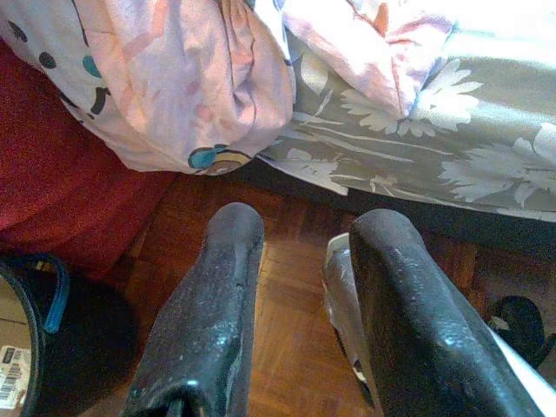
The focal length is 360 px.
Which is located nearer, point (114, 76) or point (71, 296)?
point (114, 76)

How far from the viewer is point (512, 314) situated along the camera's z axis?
59.3cm

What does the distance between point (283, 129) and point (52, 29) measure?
0.249 meters

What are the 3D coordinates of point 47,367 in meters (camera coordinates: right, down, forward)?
(-0.274, 0.193, 0.421)

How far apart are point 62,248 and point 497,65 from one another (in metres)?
0.614

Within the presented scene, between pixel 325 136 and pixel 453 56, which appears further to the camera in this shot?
pixel 325 136

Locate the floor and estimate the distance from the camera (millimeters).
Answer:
(295, 347), 641 millimeters

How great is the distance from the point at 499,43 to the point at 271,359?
0.581 metres

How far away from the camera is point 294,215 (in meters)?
0.703

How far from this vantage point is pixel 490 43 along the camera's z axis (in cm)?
27.5

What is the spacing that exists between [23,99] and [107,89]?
0.443 ft

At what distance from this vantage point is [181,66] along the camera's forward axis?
0.987ft

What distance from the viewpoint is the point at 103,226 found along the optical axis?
0.614m

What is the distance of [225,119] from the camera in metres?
0.338

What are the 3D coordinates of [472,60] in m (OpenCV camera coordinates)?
(0.158, -0.118, 0.280)

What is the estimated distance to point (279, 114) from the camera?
13.33 inches

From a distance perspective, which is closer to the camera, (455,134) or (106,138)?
(455,134)

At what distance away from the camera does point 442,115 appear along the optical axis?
29.8 centimetres
